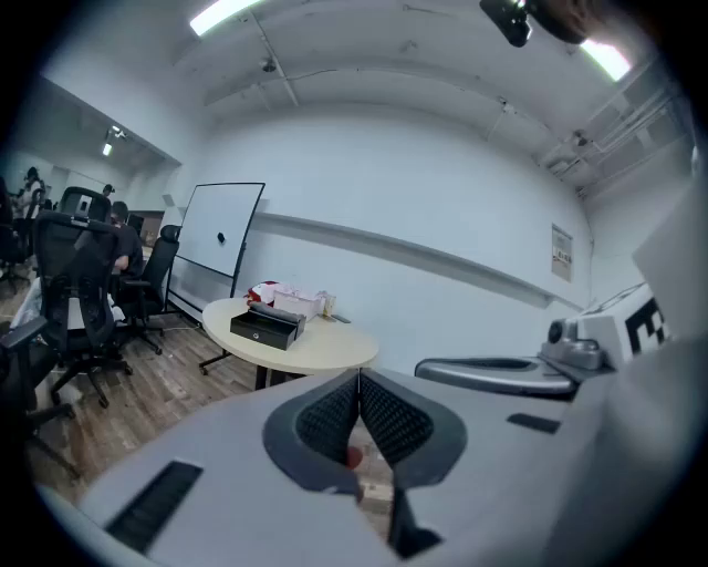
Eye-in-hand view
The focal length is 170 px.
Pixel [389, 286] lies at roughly 136 cm from the camera.
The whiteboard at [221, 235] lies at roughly 127 cm from the camera.
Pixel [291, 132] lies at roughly 144 cm from the camera.
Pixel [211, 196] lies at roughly 136 cm from the camera.
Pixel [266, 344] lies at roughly 54 cm from the camera.
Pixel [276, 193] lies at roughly 141 cm from the camera.
